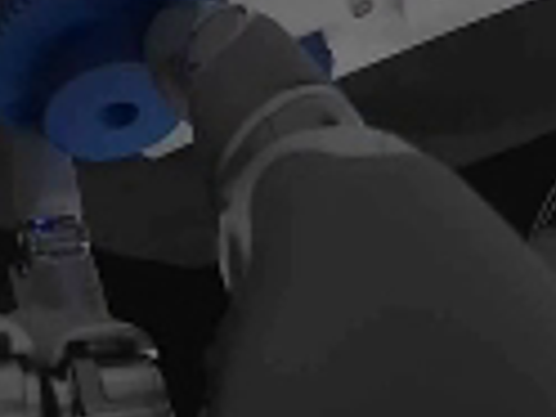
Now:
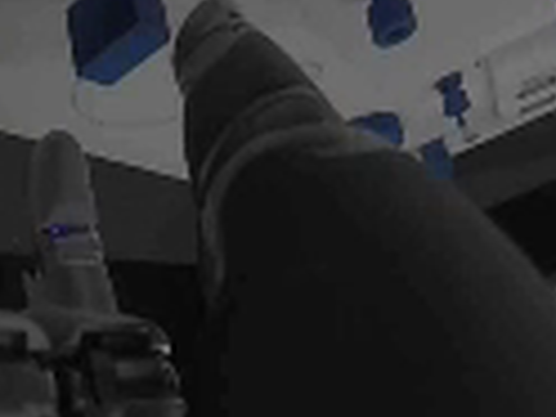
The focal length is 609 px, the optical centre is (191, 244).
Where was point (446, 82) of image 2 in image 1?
out of view
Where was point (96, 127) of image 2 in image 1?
out of view
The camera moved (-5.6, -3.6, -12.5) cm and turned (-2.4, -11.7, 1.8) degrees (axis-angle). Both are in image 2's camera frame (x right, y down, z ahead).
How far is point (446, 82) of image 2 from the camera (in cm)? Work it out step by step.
Same point in image 1: out of view, so can't triangulate
Depth: about 28.4 cm
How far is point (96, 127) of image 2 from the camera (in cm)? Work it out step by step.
Same point in image 1: out of view, so can't triangulate
Depth: about 24.1 cm
